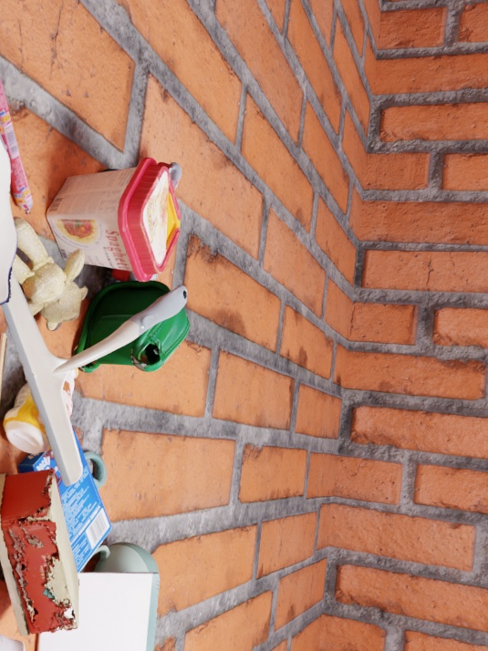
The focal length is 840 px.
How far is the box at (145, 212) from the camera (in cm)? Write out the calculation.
Endpoints: (147, 157), (147, 281)
Actual span ≈ 16.4 cm
Span in the image = 281 − 157 = 124 px
Distance from the camera = focal length × actual span / span in the image = 840 × 16.4 / 124 = 111.1 cm
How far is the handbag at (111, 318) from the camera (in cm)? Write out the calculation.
Endpoints: (82, 326), (190, 326)
Actual span ≈ 13.2 cm
Span in the image = 190 − 82 = 108 px
Distance from the camera = focal length × actual span / span in the image = 840 × 13.2 / 108 = 102.7 cm
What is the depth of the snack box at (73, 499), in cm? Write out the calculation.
Endpoints: (27, 455), (89, 560)
Actual span ≈ 14.2 cm
Span in the image = √((89 − 27)² + (560 − 455)²) = 122 px
Distance from the camera = focal length × actual span / span in the image = 840 × 14.2 / 122 = 97.8 cm
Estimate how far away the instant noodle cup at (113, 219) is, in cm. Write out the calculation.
Endpoints: (46, 216), (180, 216)
Actual span ≈ 15.4 cm
Span in the image = 180 − 46 = 134 px
Distance from the camera = focal length × actual span / span in the image = 840 × 15.4 / 134 = 96.5 cm
